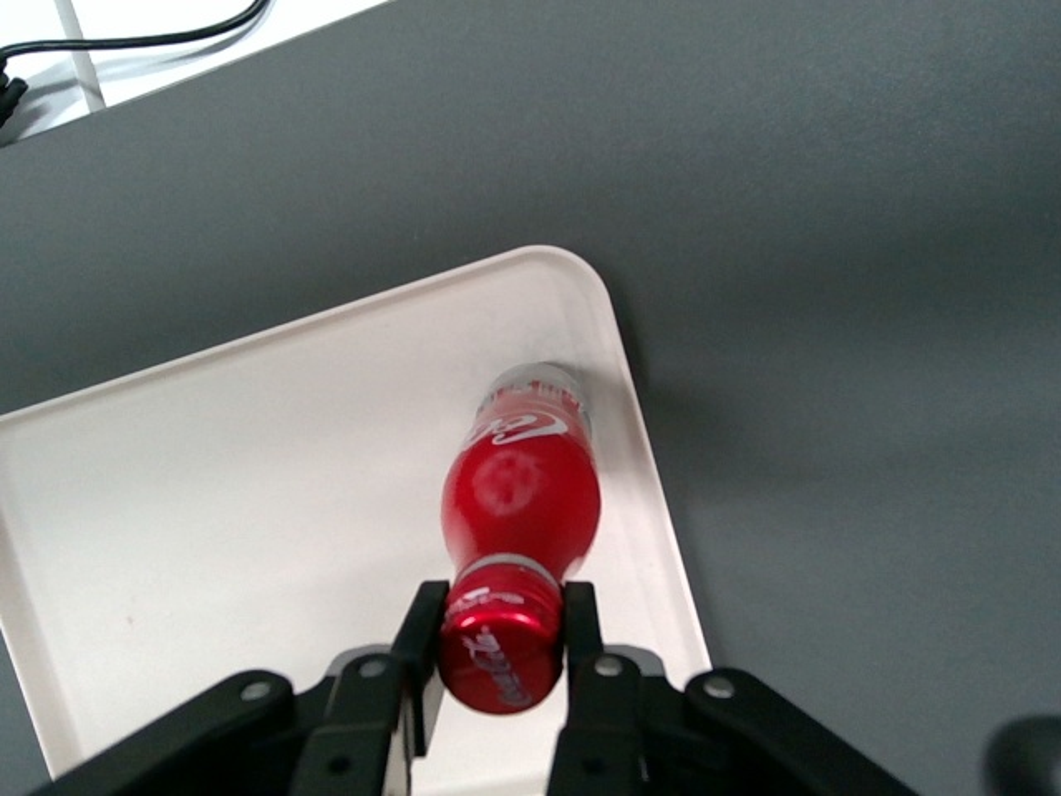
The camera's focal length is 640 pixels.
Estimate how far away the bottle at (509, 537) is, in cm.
18.6
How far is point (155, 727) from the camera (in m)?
0.094
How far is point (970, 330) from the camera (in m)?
0.283
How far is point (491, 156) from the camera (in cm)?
30.2
